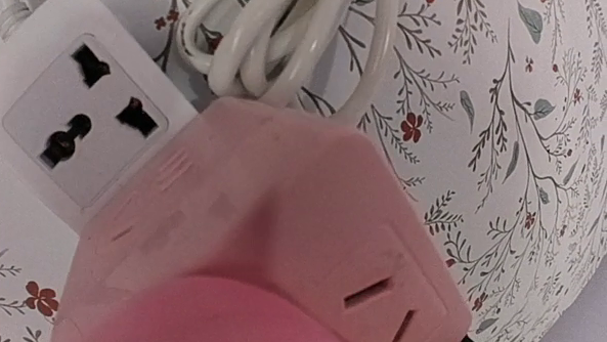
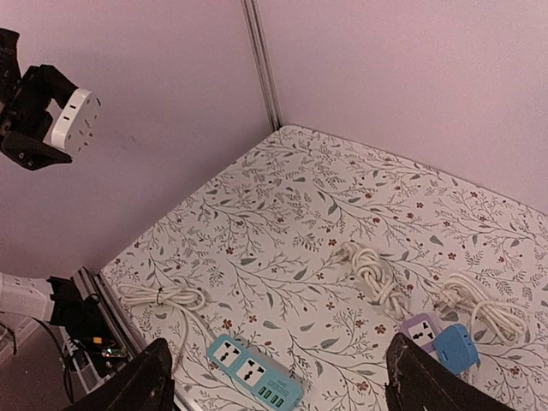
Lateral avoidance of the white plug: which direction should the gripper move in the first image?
right
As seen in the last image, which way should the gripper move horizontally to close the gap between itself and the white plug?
left
